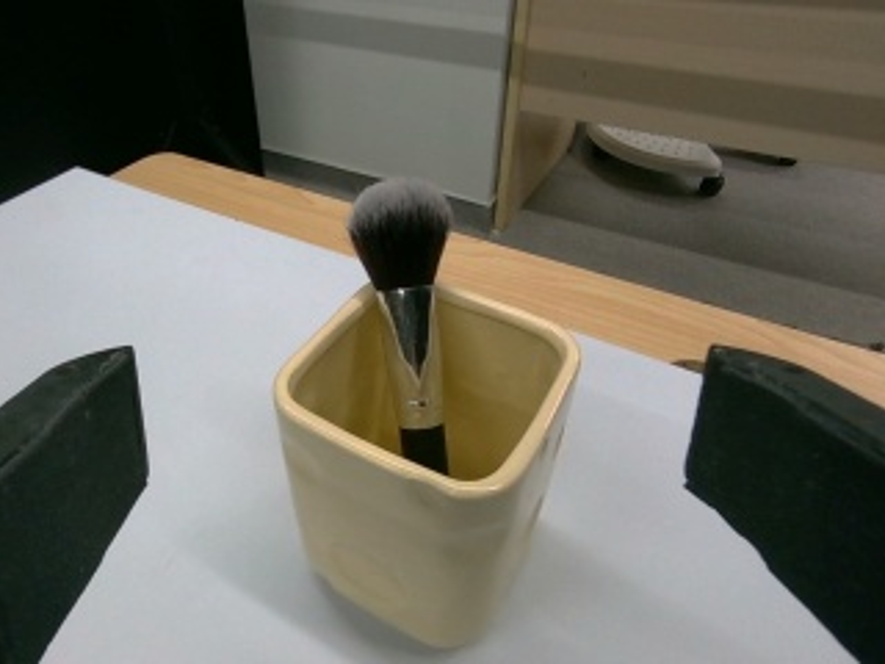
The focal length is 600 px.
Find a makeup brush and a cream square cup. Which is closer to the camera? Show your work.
Makeup brush: pixel (399, 217), depth: about 19.9 cm
Cream square cup: pixel (416, 535), depth: about 17.4 cm
Compare the depths: 17.4 < 19.9
Closer: cream square cup
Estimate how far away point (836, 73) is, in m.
1.039
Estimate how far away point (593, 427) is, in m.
0.308
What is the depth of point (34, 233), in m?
0.479
